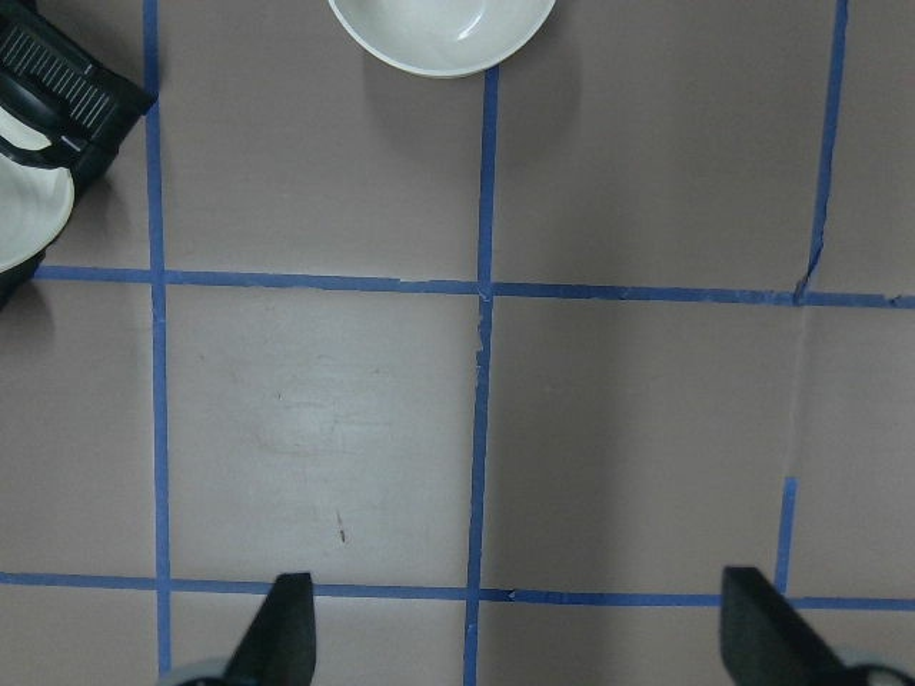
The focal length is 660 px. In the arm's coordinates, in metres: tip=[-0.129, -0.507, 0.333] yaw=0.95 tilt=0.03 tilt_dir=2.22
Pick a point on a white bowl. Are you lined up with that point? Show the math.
White bowl: at (443, 39)
Where the gripper would land: (477, 385)
Gap right in the image ≈ -0.019 m
Gap up in the image ≈ 0.243 m
Image right, in the arm's axes = (cos(yaw), sin(yaw)) = (cos(0.95), sin(0.95)) = (0.582, 0.813)
Image up, in the arm's axes = (-sin(yaw), cos(yaw)) = (-0.813, 0.582)
Move = gap right · image right + gap up · image up = -0.019 · (0.582, 0.813) + 0.243 · (-0.813, 0.582) = (-0.209, 0.126) m
Target = tip + move = (-0.129, -0.507) + (-0.209, 0.126) = (-0.338, -0.381) m
Distance to move = √((-0.209)² + 0.126²) = 0.244 m
Lined up (within 0.02 m)? 0.244 ≥ 0.02, so no
